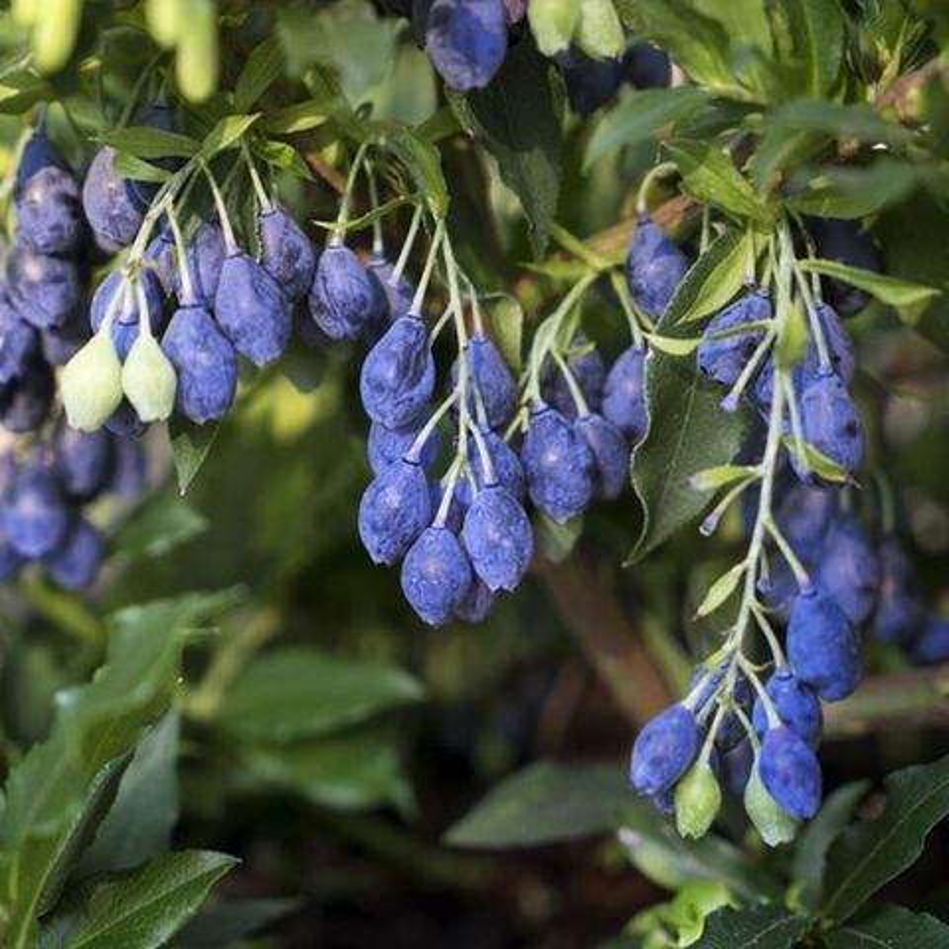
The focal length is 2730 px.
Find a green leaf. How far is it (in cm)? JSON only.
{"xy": [683, 418], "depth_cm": 24.9}
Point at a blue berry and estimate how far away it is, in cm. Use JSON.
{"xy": [556, 465], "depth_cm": 25.0}
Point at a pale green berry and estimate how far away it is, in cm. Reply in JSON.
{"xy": [91, 384], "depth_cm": 24.1}
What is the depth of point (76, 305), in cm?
26.5
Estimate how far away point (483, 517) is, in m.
0.241
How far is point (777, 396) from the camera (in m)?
0.233
